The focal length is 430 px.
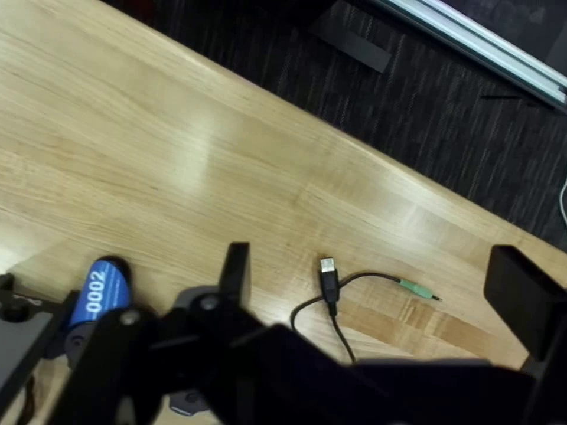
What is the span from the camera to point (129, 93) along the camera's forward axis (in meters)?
0.342

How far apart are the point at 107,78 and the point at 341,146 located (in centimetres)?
19.4

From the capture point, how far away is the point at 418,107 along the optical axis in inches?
54.35

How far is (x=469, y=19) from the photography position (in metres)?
0.450

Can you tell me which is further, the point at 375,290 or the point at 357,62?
the point at 357,62

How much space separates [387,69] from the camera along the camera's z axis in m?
1.338

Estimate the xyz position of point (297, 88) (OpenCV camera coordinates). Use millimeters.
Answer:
(43, -379, 1318)

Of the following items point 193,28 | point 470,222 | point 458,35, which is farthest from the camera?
point 193,28

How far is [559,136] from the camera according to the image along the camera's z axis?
1475 mm

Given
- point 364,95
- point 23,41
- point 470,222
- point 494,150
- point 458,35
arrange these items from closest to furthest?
point 23,41 < point 470,222 < point 458,35 < point 364,95 < point 494,150

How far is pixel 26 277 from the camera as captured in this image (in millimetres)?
367

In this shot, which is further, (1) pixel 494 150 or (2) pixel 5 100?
(1) pixel 494 150

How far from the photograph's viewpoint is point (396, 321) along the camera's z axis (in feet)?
1.370

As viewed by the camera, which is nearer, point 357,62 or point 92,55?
point 92,55

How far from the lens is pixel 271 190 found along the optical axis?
1.224 feet

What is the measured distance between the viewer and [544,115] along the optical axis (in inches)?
57.04

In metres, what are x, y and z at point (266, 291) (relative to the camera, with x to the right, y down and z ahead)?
(-0.016, 0.072, 0.395)

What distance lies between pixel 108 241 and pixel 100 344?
29.2 cm

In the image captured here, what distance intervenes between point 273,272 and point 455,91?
1223mm

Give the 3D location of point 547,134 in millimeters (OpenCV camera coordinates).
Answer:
(904, -266, 1467)

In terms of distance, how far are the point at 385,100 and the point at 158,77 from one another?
1.131 m

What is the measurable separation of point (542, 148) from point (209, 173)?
58.13 inches

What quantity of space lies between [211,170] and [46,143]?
0.129 meters
